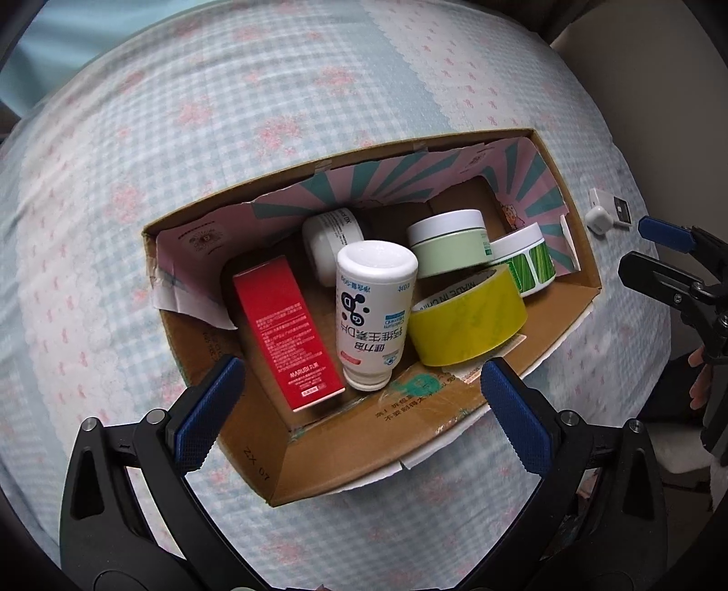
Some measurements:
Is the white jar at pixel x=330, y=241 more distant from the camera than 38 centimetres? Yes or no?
no
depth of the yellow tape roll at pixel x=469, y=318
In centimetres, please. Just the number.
17.3
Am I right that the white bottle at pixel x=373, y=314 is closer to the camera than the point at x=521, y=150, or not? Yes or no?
yes
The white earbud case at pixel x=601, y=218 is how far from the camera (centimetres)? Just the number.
31.7
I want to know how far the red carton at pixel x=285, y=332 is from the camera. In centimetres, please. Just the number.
18.2
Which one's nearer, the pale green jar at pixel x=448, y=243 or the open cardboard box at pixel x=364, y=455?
open cardboard box
